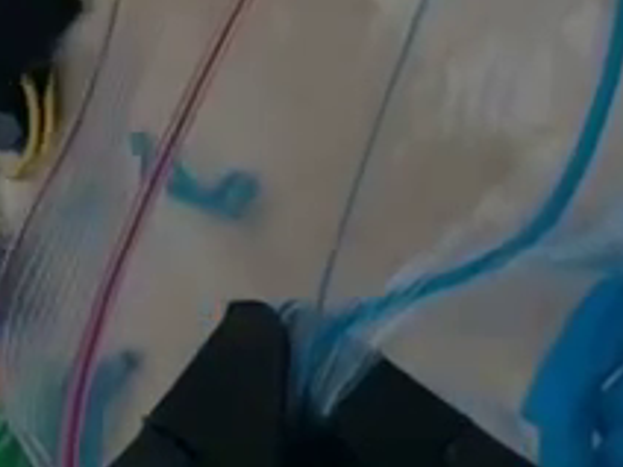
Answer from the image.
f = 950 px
Guess how far point (180, 45) is from the lens. (in m) Format: JSON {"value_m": 0.410}
how much farther is point (506, 315) compared to point (286, 371)
(in m) Format: JSON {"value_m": 0.202}
need distance point (506, 315) to point (333, 92)
(in m) Format: JSON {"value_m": 0.108}
Out of point (263, 210) and point (536, 180), which one is the farther away? Format: JSON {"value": "point (263, 210)"}
Find how much deeper point (333, 92) is than point (271, 353) in this image. (in m) Format: JSON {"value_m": 0.259}
How long would a straight line from point (180, 45) to point (536, 180) be? (in m) Format: JSON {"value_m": 0.185}
